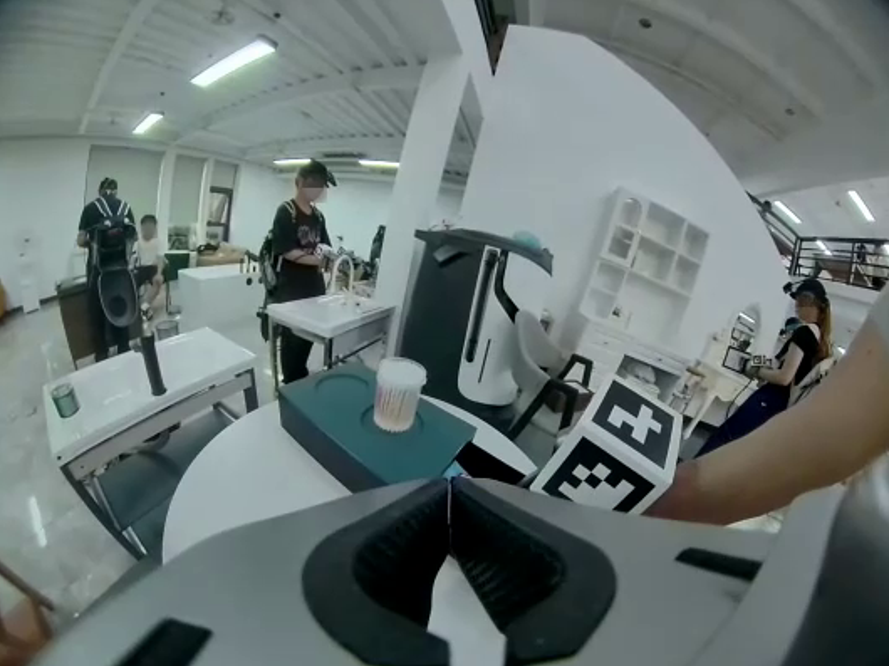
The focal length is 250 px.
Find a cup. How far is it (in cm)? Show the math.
Pixel: (400, 381)
Edges: (377, 391), (418, 399)
Apparent size = √((418 − 377)² + (399 − 391)²) = 42 px
Actual size ≈ 5.0 cm
Depth = focal length × actual size / apparent size = 250 × 5.0 / 42 = 29.8 cm
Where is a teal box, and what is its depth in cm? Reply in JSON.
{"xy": [327, 411], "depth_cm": 30.9}
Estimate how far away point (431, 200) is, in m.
1.691
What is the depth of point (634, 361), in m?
1.987
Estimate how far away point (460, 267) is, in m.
1.195
